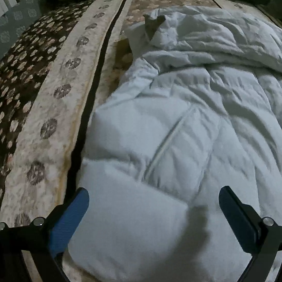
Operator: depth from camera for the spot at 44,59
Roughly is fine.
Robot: Roughly 16 inches.
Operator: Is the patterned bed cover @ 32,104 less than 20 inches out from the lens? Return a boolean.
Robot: true
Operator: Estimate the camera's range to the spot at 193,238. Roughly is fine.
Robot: It's roughly 4 inches from the lens.
